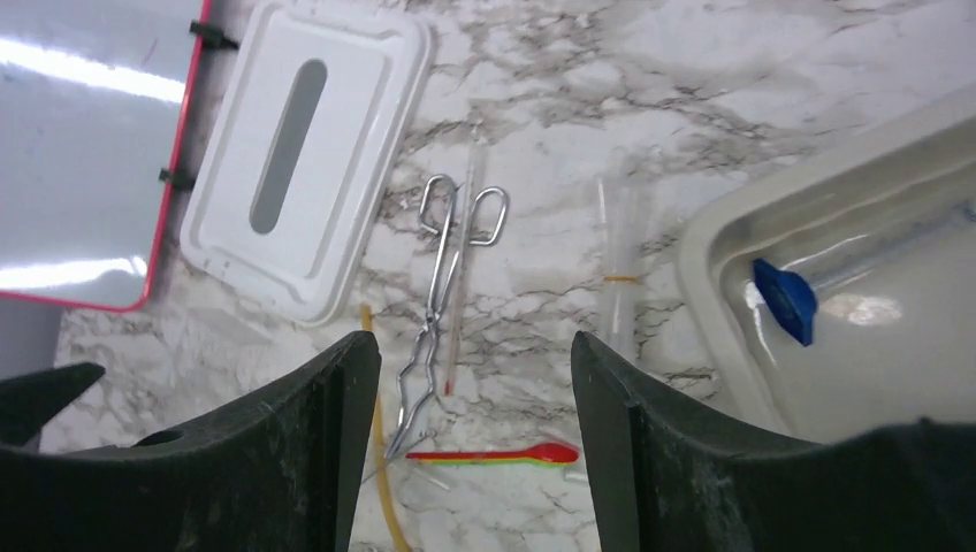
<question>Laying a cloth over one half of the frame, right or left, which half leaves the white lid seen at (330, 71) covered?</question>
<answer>Left.</answer>
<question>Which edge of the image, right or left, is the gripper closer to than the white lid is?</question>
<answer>Right.</answer>
